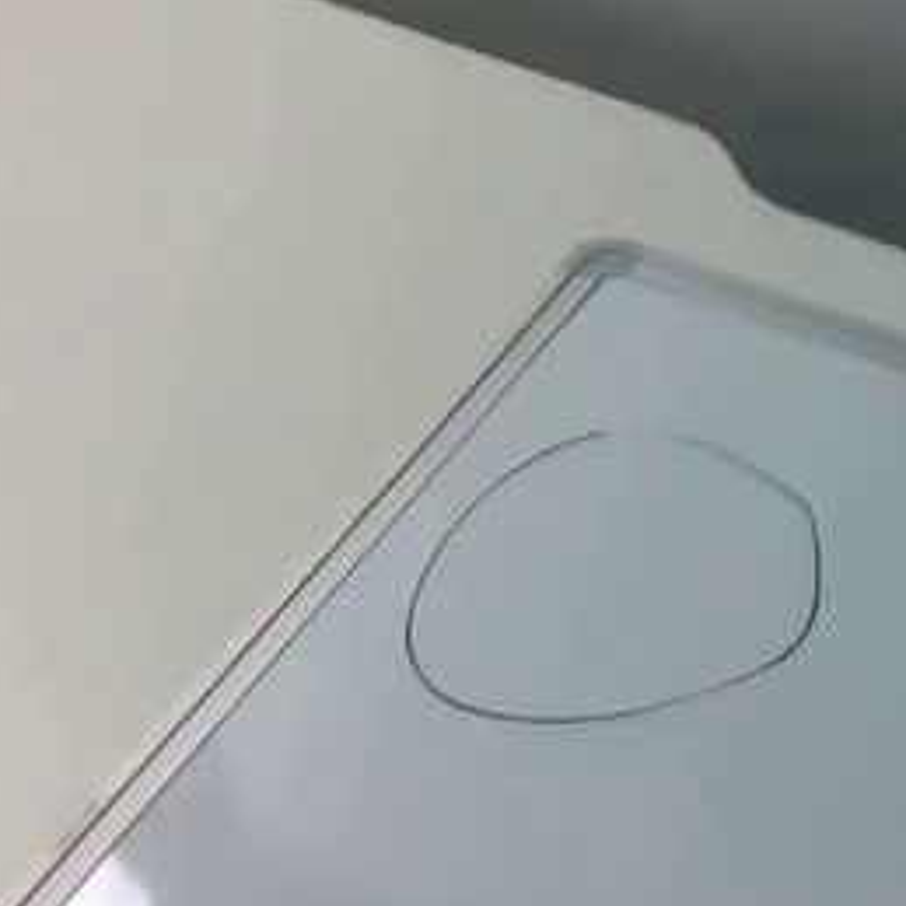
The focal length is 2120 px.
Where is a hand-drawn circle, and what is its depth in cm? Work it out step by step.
Position in the image: (627, 575)
Opposite edges: (421, 578), (820, 578)
Size in pixels = 820 - 421 = 399 px
True size ≈ 12.9 cm
Depth = focal length · true size / size in pixels = 2120 · 12.9 / 399 = 68.5 cm
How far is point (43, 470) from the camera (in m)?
0.73
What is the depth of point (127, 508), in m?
0.72
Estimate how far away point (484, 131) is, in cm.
85.4
